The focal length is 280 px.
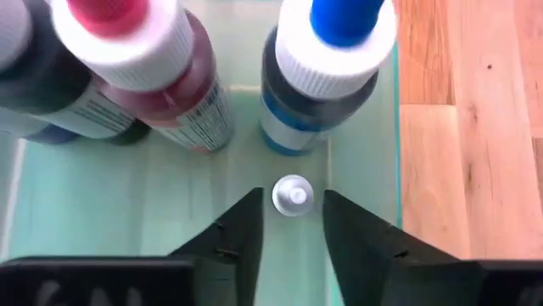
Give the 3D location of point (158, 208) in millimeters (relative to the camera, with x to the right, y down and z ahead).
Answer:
(-61, 28, 146)

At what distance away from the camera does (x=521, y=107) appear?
0.163m

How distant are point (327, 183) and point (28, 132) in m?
0.142

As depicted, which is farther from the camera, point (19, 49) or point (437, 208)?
point (437, 208)

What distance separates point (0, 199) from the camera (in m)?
0.143

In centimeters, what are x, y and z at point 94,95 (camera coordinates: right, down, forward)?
(-6.2, -2.1, 9.4)

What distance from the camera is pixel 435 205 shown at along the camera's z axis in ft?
0.499

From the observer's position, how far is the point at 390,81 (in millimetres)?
163

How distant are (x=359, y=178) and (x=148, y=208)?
0.116 m

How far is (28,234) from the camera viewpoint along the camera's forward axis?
0.141 meters

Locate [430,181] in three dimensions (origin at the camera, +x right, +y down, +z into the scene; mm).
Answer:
(89, 15, 154)

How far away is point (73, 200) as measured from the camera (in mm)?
145

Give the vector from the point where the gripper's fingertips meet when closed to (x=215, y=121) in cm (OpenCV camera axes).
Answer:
(-3.3, -3.2, 0.0)

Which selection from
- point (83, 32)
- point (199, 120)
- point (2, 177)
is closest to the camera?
point (83, 32)

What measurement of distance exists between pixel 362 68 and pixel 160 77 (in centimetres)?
4.7

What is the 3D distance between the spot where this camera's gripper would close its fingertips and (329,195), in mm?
16

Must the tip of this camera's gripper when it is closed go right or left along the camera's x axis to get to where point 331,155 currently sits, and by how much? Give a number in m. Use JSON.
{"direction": "right", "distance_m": 0.022}

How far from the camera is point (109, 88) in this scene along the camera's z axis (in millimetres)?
71

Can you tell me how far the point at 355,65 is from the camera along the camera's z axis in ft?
0.197

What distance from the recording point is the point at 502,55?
16.8 cm

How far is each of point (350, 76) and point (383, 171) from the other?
10.7 centimetres

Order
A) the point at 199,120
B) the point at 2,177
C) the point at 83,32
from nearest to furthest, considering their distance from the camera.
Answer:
the point at 83,32, the point at 199,120, the point at 2,177

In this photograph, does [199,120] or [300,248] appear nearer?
[199,120]

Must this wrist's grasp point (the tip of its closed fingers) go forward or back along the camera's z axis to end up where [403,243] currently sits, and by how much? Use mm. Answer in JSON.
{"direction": "back", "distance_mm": 46}

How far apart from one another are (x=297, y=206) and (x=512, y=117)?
0.144 m

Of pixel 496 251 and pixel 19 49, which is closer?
pixel 19 49
